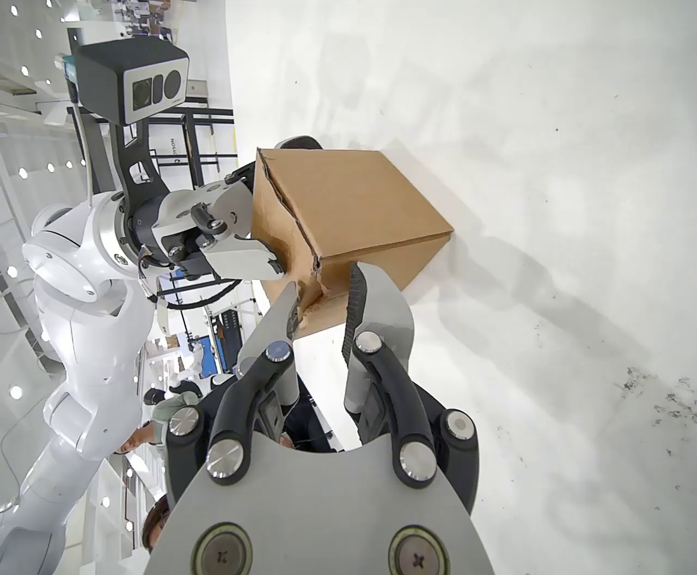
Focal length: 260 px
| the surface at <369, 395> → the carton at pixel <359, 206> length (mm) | 86 |
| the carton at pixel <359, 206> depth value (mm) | 129 |
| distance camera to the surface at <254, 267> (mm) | 146 |
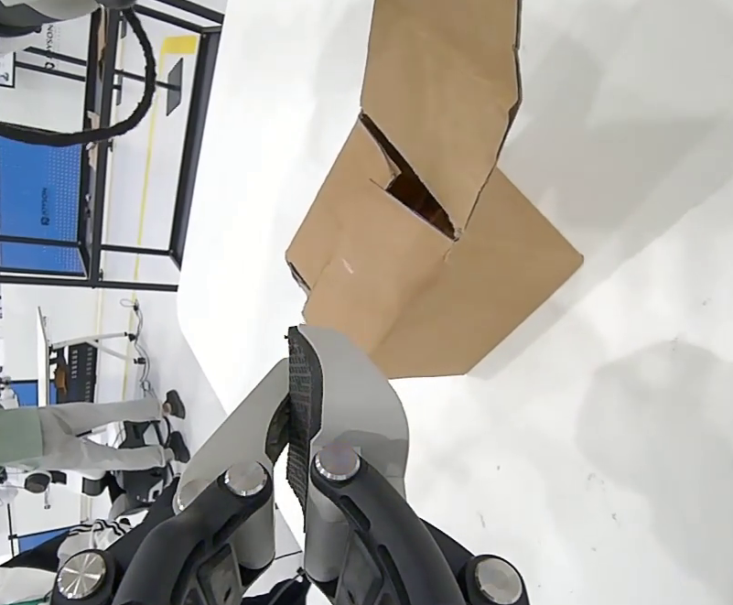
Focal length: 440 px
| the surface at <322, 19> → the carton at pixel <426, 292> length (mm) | 294 |
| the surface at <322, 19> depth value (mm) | 359 |
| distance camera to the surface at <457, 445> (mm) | 244 |
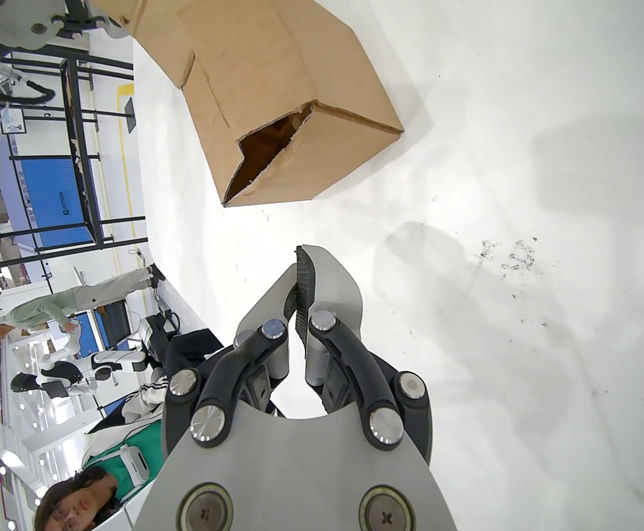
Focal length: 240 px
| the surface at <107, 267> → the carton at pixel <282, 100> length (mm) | 4245 |
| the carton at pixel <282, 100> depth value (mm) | 92 |
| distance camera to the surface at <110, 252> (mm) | 3315 |
